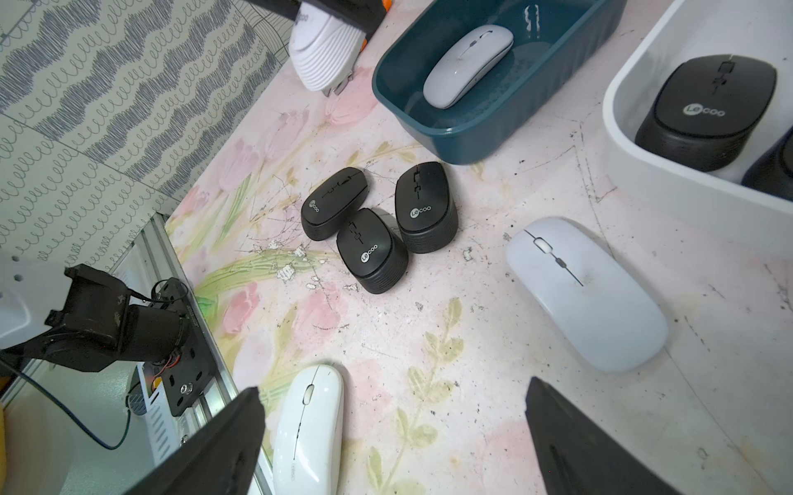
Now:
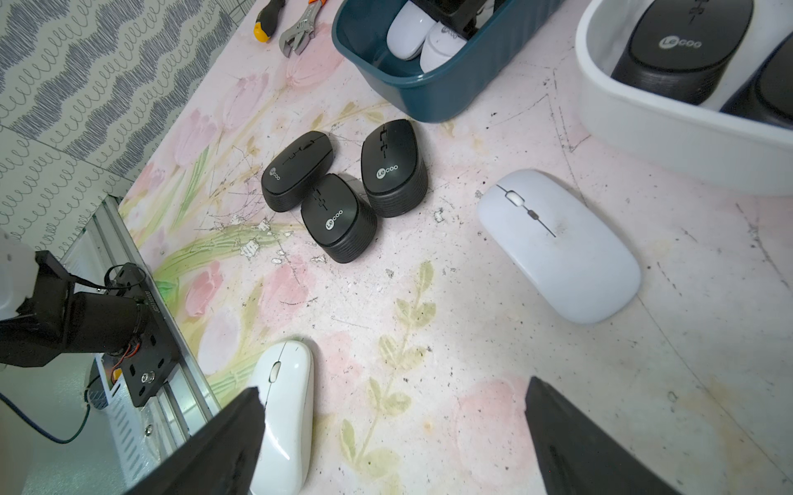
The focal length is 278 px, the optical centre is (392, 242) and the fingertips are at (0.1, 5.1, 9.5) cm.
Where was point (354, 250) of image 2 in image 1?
[386, 282]
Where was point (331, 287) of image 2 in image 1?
[362, 315]
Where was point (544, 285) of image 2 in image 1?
[571, 330]
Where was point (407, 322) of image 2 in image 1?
[435, 355]
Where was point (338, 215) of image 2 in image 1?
[373, 249]
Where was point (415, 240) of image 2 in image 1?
[444, 276]
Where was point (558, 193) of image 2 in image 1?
[585, 243]
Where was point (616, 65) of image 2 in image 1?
[641, 126]
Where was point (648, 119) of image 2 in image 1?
[671, 182]
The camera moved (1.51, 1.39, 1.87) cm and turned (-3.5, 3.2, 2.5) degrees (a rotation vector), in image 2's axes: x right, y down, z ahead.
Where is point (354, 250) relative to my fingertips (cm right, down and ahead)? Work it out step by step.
Match in image 1: (386, 282)
Lens distortion: small
Corrected for the turn = (386, 282) rotated by (3.5, -3.2, -2.5) degrees = (372, 265)
Shift in x = 372 - 354 = 18 px
Pixels from centre = 372 - 392 = -20 px
Depth = (focal length × move right - pixels from centre × move ahead) / shift = (278 × 1.51 - (-20) × 1.87) / 18 = (419.78 - (-37.4)) / 18 = 457.18 / 18 = 25.4 cm
Right of the camera = (x - centre x) × depth / focal length = (354 - 392) × 25.4 / 278 = -3.5 cm
Down from the camera = (y - centre y) × depth / focal length = (250 - 242) × 25.4 / 278 = 0.7 cm
From the fingertips = (right, down, depth) - fingertips = (-3.5, 0.7, 25.4) - (0.1, 5.1, 9.5) = (-3.6, -4.4, 15.9) cm
If I closed now, would that point be between the fingertips? no
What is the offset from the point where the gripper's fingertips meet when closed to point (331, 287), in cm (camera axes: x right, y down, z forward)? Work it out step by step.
Match in image 1: (362, 315)
Lens distortion: small
Corrected for the turn = (362, 315) rotated by (3.5, -3.2, -2.5) degrees = (350, 299)
Shift in x = 350 - 331 = 19 px
Pixels from centre = 350 - 392 = -42 px
Depth = (focal length × move right - pixels from centre × move ahead) / shift = (278 × 1.51 - (-42) × 1.87) / 19 = (419.78 - (-78.54)) / 19 = 498.32 / 19 = 26.2 cm
Right of the camera ≈ -5.7 cm
Down from the camera ≈ 4.0 cm
From the fingertips = (right, down, depth) - fingertips = (-5.7, 4.0, 26.2) - (0.1, 5.1, 9.5) = (-5.8, -1.1, 16.7) cm
If I closed now, would that point be between the fingertips? no
